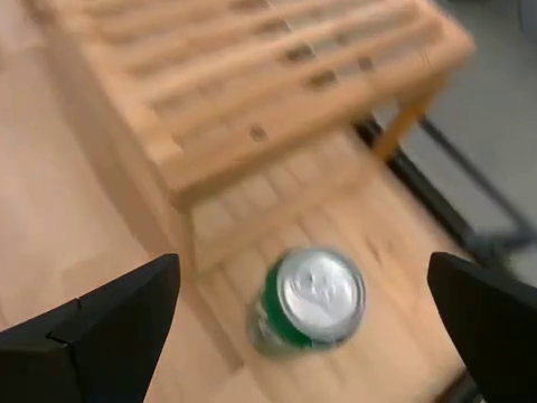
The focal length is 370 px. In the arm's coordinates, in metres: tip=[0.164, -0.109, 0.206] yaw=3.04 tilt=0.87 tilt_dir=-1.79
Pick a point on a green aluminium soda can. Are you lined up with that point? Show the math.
Green aluminium soda can: at (305, 312)
Spot straight below the gripper: (250, 355)
Gap right in the picture ≈ 0.022 m
Gap up in the picture ≈ 0.009 m
Picture right, in the arm's axes = (cos(yaw), sin(yaw)) = (cos(3.04), sin(3.04)) = (-0.995, 0.101)
Picture up, in the arm's axes = (-sin(yaw), cos(yaw)) = (-0.101, -0.995)
Move = gap right · picture right + gap up · picture up = 0.022 · (-0.995, 0.101) + 0.009 · (-0.101, -0.995) = (-0.023, -0.007) m
New position = tip + move = (0.164, -0.109) + (-0.023, -0.007) = (0.141, -0.116) m
Distance to move = √((-0.023)² + (-0.007)²) = 0.024 m
Lined up (within 0.02 m)? 0.024 ≥ 0.02, so no
